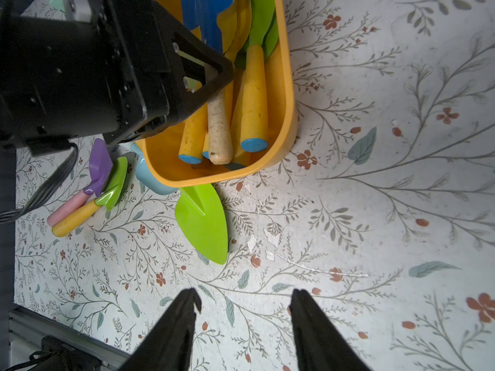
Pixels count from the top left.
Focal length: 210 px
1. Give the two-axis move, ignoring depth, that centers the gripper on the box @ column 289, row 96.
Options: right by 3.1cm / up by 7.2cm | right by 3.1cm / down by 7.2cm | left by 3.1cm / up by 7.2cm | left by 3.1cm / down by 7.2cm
right by 3.1cm / up by 7.2cm
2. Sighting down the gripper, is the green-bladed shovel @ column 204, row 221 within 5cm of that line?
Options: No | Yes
No
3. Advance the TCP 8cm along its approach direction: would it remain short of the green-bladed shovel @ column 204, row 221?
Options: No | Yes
Yes
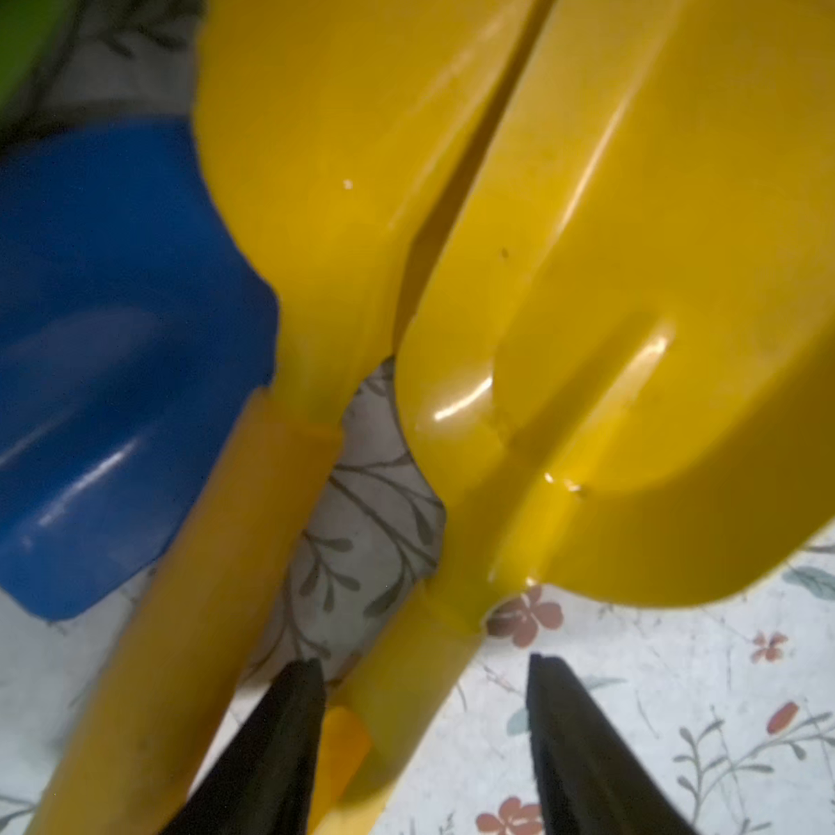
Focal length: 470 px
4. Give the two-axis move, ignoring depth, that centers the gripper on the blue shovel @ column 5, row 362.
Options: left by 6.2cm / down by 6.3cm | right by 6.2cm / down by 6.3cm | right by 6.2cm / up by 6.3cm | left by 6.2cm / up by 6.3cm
left by 6.2cm / up by 6.3cm
